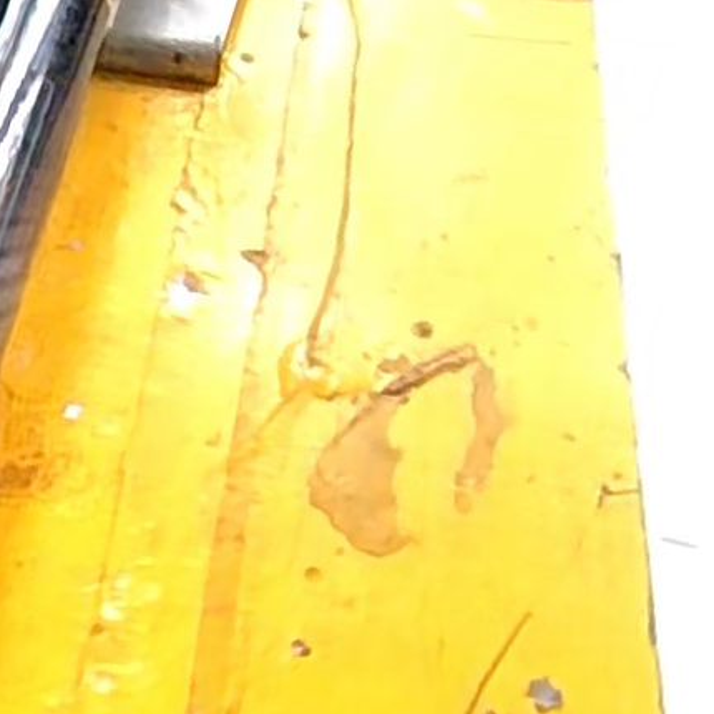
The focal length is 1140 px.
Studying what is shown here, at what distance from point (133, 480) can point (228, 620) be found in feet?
0.070

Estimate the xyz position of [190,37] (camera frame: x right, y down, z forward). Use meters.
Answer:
(-0.027, -0.053, 0.183)

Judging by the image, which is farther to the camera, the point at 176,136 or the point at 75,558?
the point at 176,136

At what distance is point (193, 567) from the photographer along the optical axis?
0.137 m

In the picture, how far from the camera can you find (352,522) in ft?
0.466

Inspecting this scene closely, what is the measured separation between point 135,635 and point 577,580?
0.171 ft

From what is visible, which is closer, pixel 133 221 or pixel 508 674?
pixel 508 674

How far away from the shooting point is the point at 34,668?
12.8 cm

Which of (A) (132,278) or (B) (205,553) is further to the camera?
(A) (132,278)

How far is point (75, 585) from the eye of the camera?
0.439ft

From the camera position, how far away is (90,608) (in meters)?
0.133

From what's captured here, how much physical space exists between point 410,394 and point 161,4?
82 millimetres

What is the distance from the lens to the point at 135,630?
132 millimetres

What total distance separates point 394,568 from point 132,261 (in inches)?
2.26

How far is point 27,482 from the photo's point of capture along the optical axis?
5.53 inches

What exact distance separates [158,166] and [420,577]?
0.243ft

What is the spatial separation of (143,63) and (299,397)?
68 millimetres

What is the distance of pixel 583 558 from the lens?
5.64 inches

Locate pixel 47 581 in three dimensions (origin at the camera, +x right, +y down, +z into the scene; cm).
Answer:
(-3.6, 2.6, 13.4)

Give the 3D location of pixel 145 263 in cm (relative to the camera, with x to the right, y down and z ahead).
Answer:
(-3.0, -1.3, 16.2)

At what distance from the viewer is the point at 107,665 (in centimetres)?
12.9
